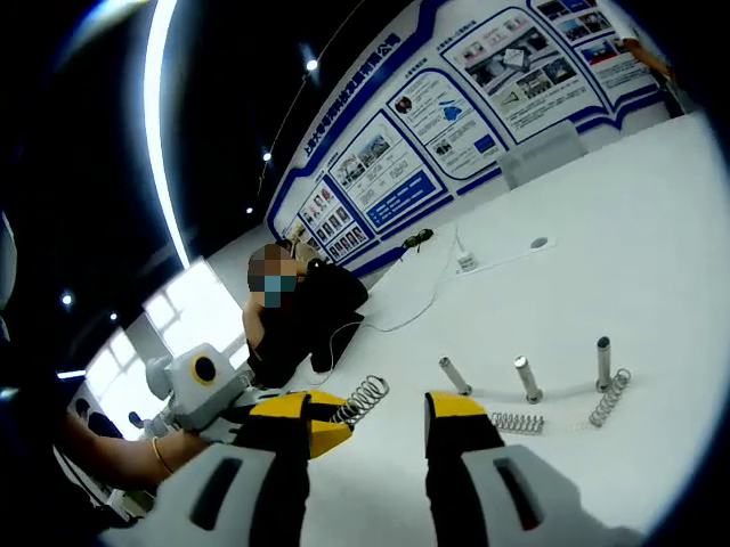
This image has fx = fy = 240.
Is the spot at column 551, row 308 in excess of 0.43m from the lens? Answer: No
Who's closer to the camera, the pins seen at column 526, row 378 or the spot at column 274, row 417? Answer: The spot at column 274, row 417
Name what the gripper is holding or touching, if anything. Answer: A coiled metal spring
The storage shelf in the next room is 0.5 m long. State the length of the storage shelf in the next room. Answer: 0.5 m
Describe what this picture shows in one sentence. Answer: A gripper with yellow-tipped fingers is above a white table with metal pins and springs on it, in a room with a person near the table and blue-and-white information boards on the wall.
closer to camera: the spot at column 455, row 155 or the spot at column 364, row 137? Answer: The spot at column 455, row 155
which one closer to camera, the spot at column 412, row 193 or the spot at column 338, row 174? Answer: The spot at column 412, row 193
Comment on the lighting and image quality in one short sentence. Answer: The wide-angle image is slightly soft, with dark corners, a dark ceiling and bright lights and windows.
